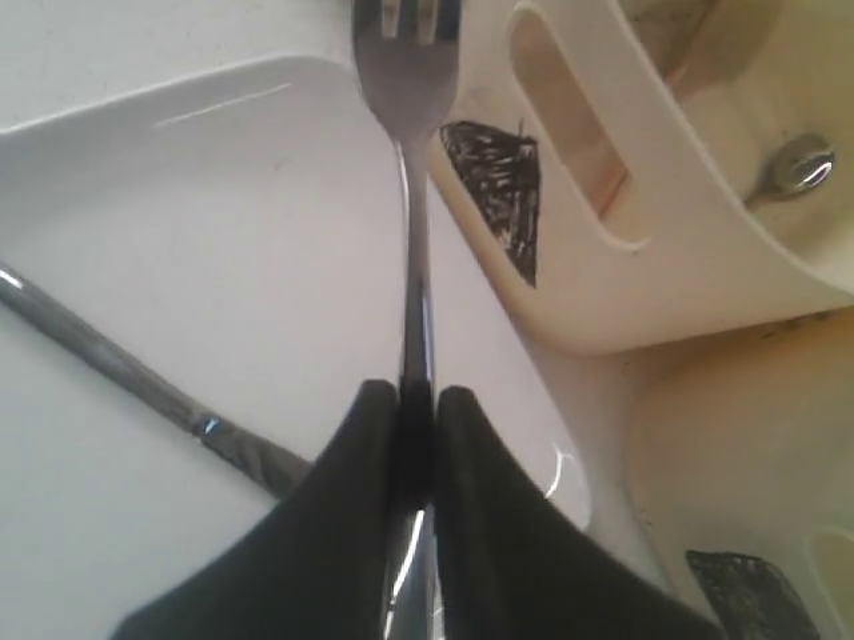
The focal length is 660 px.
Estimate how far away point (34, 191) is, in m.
0.233
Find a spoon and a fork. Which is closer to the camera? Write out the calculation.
Spoon: pixel (802, 163), depth ≈ 36.9 cm
Fork: pixel (404, 39), depth ≈ 12.6 cm
Comparison: 12.6 < 36.9
Closer to the camera: fork
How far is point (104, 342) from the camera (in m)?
0.226
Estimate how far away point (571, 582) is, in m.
0.062
